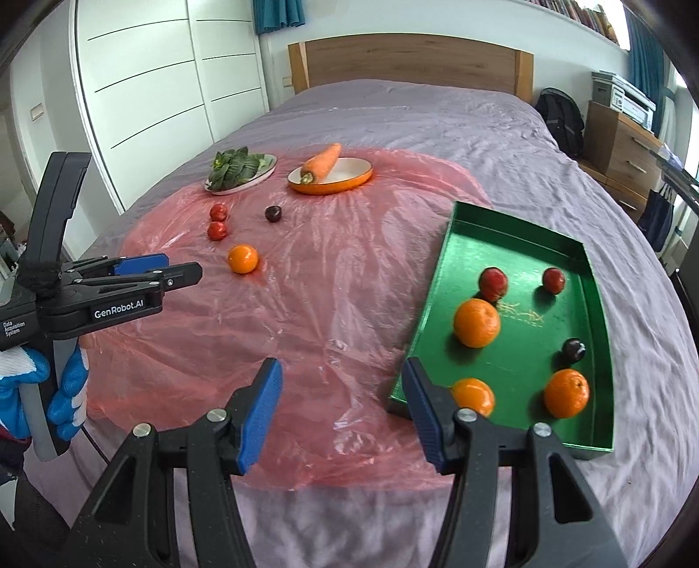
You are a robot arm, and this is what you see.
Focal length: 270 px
### I'm checking: pixel column 428, row 142 further than 200 cm from the camera? Yes or no?
no

### Along the optical axis, what's the offset from pixel column 213, row 443 to pixel column 153, row 375? No need to be exact.
Around 17 cm deeper.

### In this picture, how far from the camera is pixel column 463, row 317? No need to be exact.
I'd estimate 22 cm.

### Give an estimate of the distance between pixel column 153, row 375 and pixel column 513, row 323. No need to be exact.
Around 39 cm, point to point.

### Could you estimate how far pixel column 513, row 323 is from the camera? No need to be exact.
Around 24 cm.

### Report the point-to-point distance between pixel column 463, row 317 and pixel column 213, row 443. No need to be exact.
That's roughly 21 cm.

